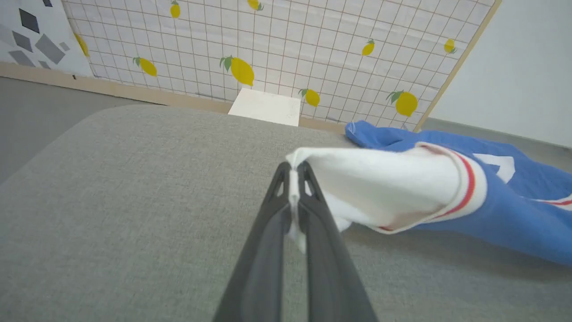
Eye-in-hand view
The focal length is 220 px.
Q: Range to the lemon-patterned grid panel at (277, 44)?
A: Close to 62.0 centimetres.
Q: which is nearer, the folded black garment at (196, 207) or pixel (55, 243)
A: The camera can't see the folded black garment from here.
